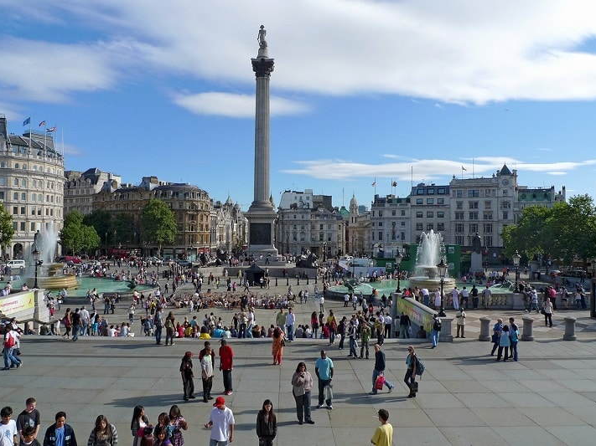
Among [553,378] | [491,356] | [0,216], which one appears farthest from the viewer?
[0,216]

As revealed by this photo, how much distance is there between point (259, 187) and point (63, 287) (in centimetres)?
3580

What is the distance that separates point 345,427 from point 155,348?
10.6 metres

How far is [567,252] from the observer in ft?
193

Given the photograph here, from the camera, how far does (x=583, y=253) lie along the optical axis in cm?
5761

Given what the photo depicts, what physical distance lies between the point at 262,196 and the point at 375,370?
64.1 metres

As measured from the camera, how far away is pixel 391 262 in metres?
64.0

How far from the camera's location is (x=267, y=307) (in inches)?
1541

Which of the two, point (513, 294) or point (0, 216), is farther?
point (0, 216)

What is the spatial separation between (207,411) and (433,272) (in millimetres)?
34619

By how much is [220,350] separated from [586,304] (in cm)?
3068

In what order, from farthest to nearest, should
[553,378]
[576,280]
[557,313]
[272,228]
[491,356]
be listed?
[272,228] → [576,280] → [557,313] → [491,356] → [553,378]

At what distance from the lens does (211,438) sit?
10.1 meters

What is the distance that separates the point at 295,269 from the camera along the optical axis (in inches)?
2680

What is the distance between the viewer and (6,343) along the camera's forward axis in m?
17.1

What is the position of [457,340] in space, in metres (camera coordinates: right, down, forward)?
(6.81, 5.05, 22.35)

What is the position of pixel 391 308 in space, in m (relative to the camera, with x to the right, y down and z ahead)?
(5.95, 5.47, 33.39)

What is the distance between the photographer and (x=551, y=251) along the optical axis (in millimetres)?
61117

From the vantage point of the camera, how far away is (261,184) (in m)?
77.9

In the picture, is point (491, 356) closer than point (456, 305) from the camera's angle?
Yes

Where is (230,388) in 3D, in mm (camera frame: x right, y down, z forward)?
(-1908, 4715, 14767)

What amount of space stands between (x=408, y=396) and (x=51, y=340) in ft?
50.1

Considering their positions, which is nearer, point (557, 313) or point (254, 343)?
point (254, 343)
